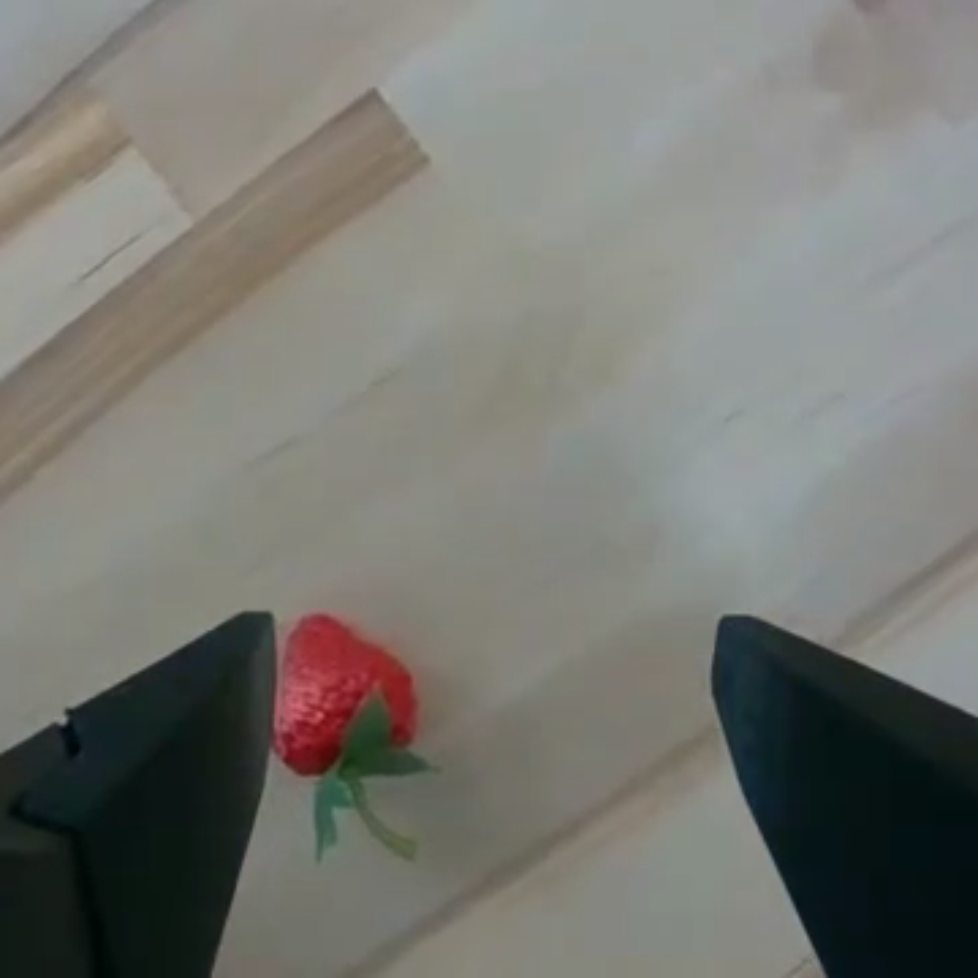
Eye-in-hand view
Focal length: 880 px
How far is the strawberry at column 346, row 688 from me, looking through this camera (cm)? No need to be exact.
18
The strawberry at column 346, row 688 — how much sideways and how much up or down to line up (cm)? No need to be exact. Count left and down as positive.
2, 4
